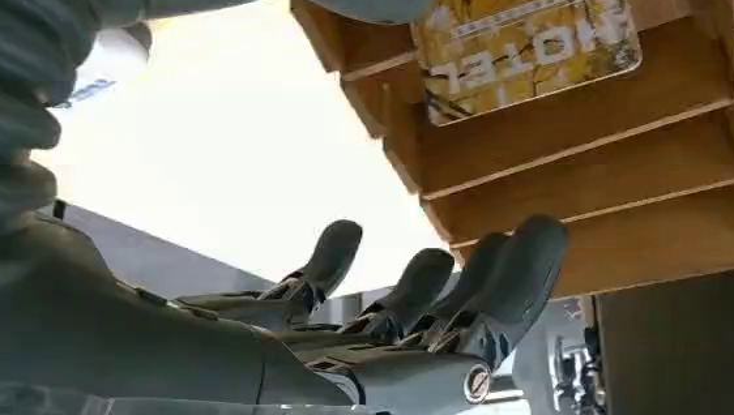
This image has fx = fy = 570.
[request] Find the depth of the surface at <577, 144>.
[reply] 170mm
[request] Find the depth of the card at pixel <525, 11>.
[reply] 143mm
[request] Find the depth of the surface at <686, 110>.
[reply] 155mm
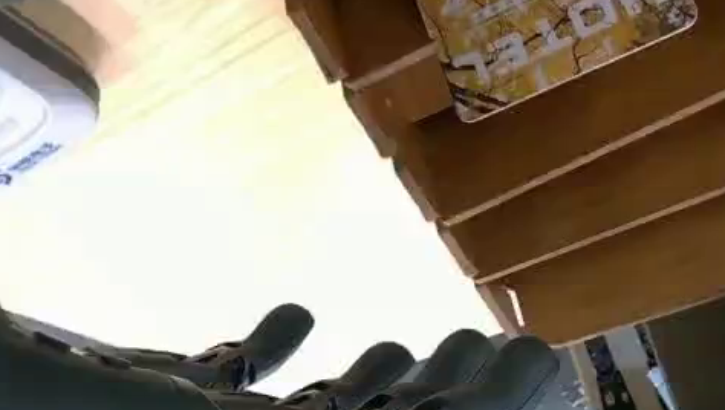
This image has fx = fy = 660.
[request] Find the depth of the rack at pixel <719, 129>.
[reply] 192mm
[request] Find the depth of the surface at <719, 28>.
[reply] 176mm
[request] Find the depth of the surface at <233, 282>.
[reply] 444mm
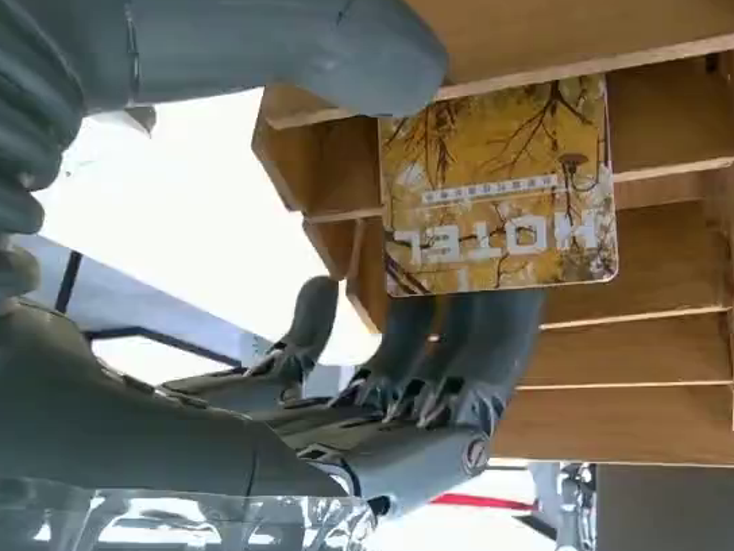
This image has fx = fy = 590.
[request] Find the depth of the surface at <441, 184>.
[reply] 142mm
[request] Find the depth of the surface at <551, 438>.
[reply] 201mm
[request] Find the depth of the hotel card at pixel <498, 189>.
[reply] 135mm
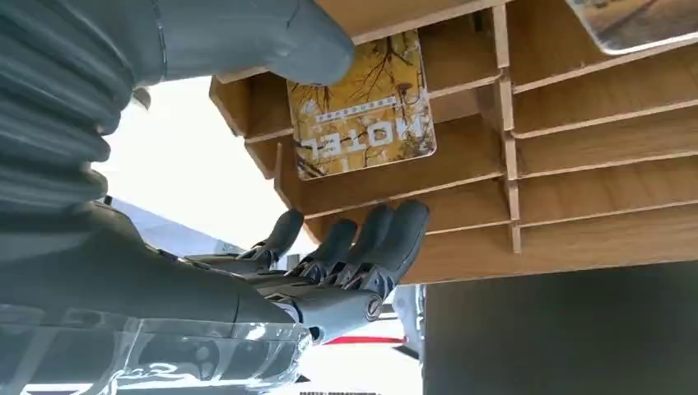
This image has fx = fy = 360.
[request] Find the depth of the card at pixel <363, 106>.
[reply] 140mm
[request] Find the depth of the surface at <558, 169>.
[reply] 148mm
[request] Find the depth of the surface at <494, 188>.
[reply] 180mm
